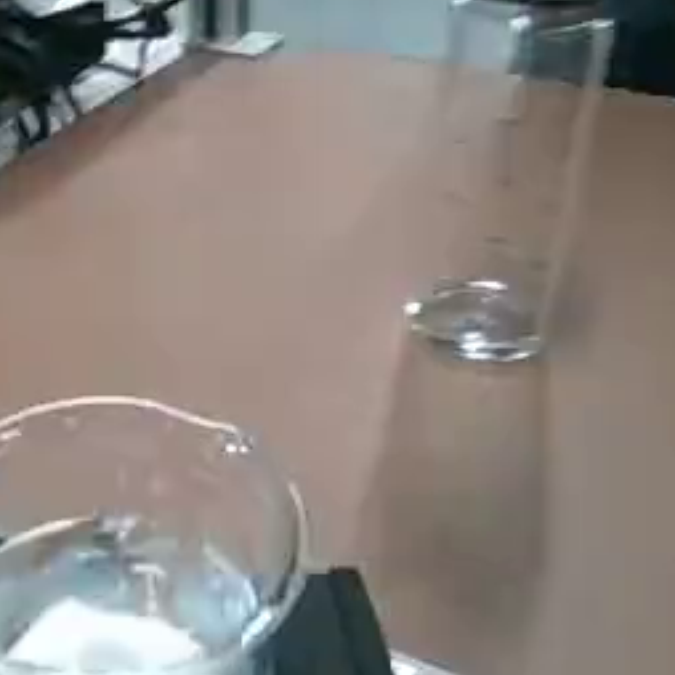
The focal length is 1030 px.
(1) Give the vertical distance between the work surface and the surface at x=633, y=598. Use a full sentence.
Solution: Measured up from the work surface, the surface at x=633, y=598 is at 0.000 m.
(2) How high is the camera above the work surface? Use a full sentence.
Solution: The lens's height over the work surface is 0.250 m.
